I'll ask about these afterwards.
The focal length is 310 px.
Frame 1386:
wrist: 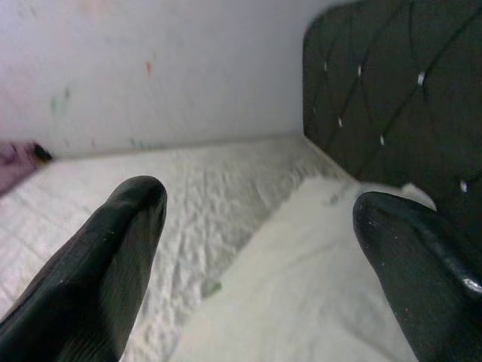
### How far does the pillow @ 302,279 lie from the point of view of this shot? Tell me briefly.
It's about 408 mm away.

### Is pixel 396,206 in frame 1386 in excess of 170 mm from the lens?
no

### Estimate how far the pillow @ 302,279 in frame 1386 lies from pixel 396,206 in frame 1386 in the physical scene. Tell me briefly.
Close to 349 mm.

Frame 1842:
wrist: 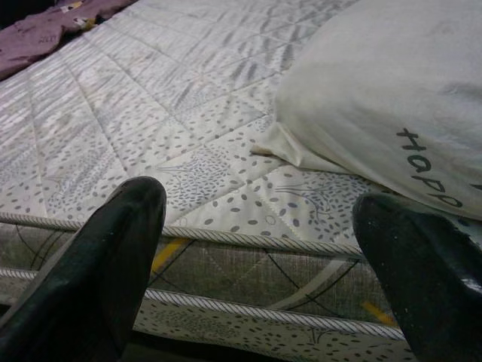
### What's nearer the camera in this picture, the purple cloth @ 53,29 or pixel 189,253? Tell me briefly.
Pretty sure it's pixel 189,253.

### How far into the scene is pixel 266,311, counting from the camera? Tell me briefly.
The camera is 278 mm from pixel 266,311.

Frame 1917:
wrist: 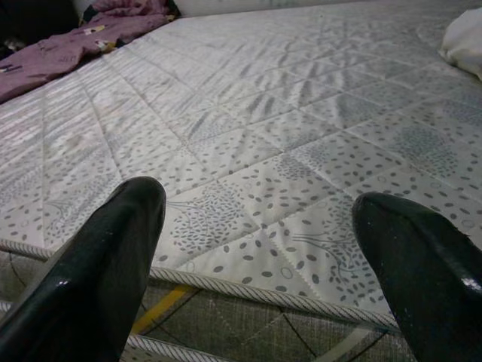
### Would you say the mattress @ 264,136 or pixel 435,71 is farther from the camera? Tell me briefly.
Pixel 435,71, by depth.

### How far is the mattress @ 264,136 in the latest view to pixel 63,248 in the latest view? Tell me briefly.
It comes to 377 mm.

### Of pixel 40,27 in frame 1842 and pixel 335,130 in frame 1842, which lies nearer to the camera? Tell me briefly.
Pixel 335,130 in frame 1842 is closer.

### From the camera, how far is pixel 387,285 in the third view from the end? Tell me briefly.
Looks like 87 mm.

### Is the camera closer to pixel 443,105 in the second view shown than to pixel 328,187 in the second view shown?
yes

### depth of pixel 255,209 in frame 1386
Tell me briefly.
889 mm or so.

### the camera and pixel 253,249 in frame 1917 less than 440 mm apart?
yes

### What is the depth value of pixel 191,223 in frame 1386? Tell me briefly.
It's 841 mm away.

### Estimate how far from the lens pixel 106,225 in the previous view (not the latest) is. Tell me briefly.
Roughly 68 mm from the viewpoint.

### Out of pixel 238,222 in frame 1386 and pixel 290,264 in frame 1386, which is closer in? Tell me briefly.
Pixel 290,264 in frame 1386 is closest.

